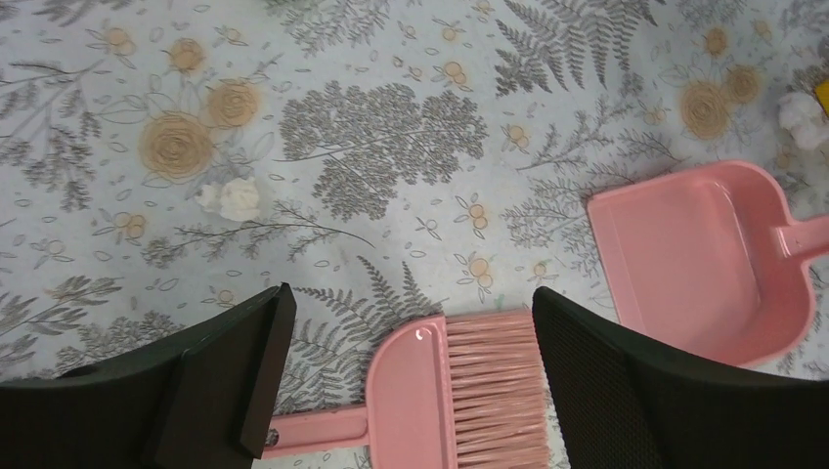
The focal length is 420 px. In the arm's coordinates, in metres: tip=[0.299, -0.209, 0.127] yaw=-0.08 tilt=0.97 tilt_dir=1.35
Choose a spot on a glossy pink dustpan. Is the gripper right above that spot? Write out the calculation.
Glossy pink dustpan: at (706, 248)
Where the gripper would land: (377, 283)
Offset right in the picture: about 0.241 m
Offset up in the picture: about 0.024 m
Picture right, in the arm's axes = (cos(yaw), sin(yaw)) = (cos(-0.08), sin(-0.08)) = (0.997, -0.080)
Picture up, in the arm's axes = (-sin(yaw), cos(yaw)) = (0.080, 0.997)
Move = offset right * picture right + offset up * picture up = 0.241 * (0.997, -0.080) + 0.024 * (0.080, 0.997) = (0.242, 0.005) m
New position = tip + move = (0.299, -0.209) + (0.242, 0.005) = (0.541, -0.204) m
Length of the move = sqrt(0.242^2 + 0.005^2) = 0.242 m
Lined up (within 0.02 m)? 0.242 >= 0.02, so no
